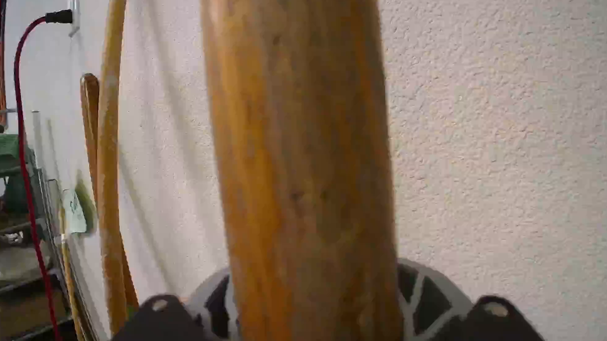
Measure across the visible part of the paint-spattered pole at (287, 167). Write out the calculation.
Physical span ≈ 3.9 cm
Endpoints: (218, 174), (389, 159)
Span in the image = √((389 − 218)² + (174 − 159)²) = 172 px
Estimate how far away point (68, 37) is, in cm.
56.5
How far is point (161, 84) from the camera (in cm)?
40.6
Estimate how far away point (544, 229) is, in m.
0.211
